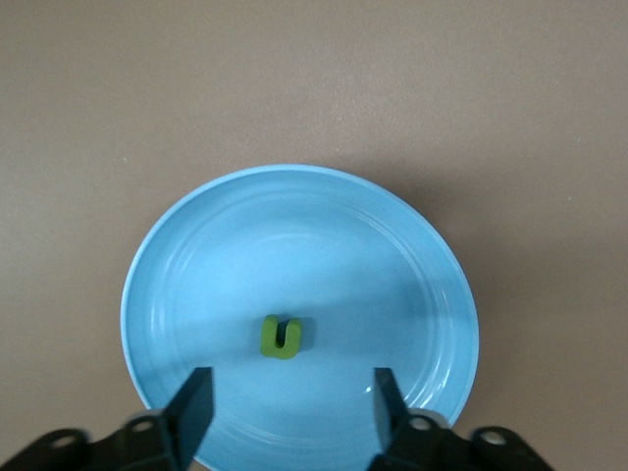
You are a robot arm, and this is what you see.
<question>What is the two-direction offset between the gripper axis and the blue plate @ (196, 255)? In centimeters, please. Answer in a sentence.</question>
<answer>The sideways and vertical offset from the gripper's axis to the blue plate @ (196, 255) is 5.9cm left and 4.8cm up.</answer>
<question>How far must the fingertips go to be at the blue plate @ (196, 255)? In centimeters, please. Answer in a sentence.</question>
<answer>From the fingertips, the distance to the blue plate @ (196, 255) comes to 9.6cm.</answer>
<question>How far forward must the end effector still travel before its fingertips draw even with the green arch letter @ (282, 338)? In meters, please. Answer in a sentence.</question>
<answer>Along the gripper's pointing direction, the green arch letter @ (282, 338) lies ahead of the fingertips by 0.063m.</answer>
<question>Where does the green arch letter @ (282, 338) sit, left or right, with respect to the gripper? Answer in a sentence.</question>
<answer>In this image, the green arch letter @ (282, 338) sits on the gripper's left.</answer>
